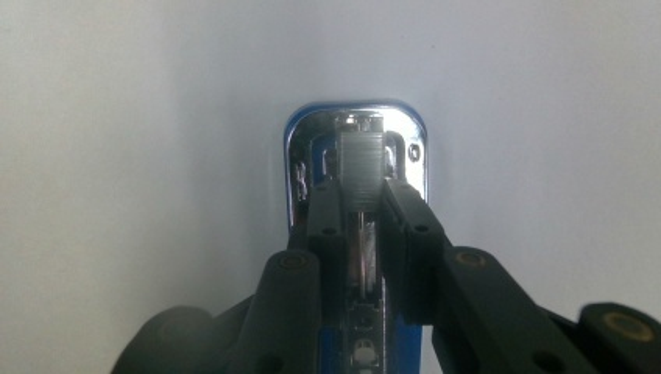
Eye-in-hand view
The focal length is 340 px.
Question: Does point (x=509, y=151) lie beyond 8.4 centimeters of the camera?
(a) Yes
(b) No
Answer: (a) Yes

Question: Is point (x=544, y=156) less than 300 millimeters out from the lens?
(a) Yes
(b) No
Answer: (a) Yes

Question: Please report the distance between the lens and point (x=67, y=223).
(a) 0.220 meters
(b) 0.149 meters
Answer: (b) 0.149 meters

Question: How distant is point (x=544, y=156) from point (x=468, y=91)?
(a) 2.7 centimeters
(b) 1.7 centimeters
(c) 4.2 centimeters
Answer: (c) 4.2 centimeters

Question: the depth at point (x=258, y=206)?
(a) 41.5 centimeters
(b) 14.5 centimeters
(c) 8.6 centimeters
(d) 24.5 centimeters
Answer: (b) 14.5 centimeters

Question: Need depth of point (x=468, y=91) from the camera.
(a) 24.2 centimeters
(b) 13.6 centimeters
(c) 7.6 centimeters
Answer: (b) 13.6 centimeters

